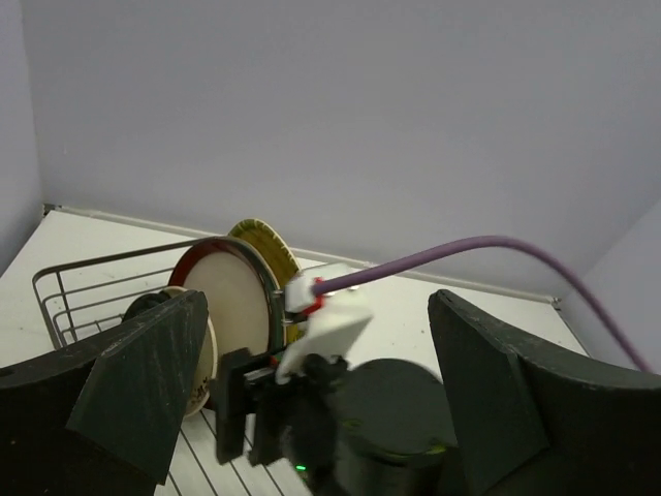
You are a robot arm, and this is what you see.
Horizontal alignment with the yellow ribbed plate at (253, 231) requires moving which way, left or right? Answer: Left!
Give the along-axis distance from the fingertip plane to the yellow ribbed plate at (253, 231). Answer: The yellow ribbed plate at (253, 231): 0.24 m.
